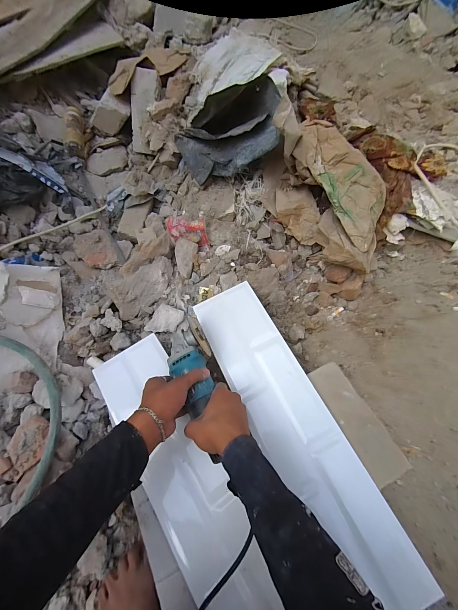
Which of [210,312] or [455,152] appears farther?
[455,152]

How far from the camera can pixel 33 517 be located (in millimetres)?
265

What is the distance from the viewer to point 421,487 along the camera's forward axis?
47.6cm

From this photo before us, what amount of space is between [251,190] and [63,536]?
68.7 centimetres

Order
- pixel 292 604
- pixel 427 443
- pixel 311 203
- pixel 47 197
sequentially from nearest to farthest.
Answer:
pixel 292 604 < pixel 427 443 < pixel 311 203 < pixel 47 197

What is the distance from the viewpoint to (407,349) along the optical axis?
593mm

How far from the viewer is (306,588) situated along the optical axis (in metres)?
0.266

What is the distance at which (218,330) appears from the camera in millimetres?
582

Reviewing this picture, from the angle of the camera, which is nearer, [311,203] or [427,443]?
[427,443]

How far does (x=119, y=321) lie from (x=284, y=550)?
50.7cm

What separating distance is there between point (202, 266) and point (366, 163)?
480 mm

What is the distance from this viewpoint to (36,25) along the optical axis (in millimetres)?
671

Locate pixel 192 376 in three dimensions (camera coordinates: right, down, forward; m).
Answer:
(-0.062, 0.121, 0.440)

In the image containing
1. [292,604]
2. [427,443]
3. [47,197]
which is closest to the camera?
[292,604]

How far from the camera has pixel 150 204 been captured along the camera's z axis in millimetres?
735

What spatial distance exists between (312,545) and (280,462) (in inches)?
6.65

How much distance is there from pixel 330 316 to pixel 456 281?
320 mm

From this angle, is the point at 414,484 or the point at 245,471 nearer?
the point at 245,471

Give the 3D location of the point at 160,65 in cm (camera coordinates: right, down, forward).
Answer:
(-19.0, -66.5, 72.2)

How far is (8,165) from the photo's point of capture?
620 mm

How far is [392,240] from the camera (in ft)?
2.236

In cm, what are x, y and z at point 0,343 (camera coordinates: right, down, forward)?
(-43.2, 7.2, 49.2)

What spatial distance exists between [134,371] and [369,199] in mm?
677
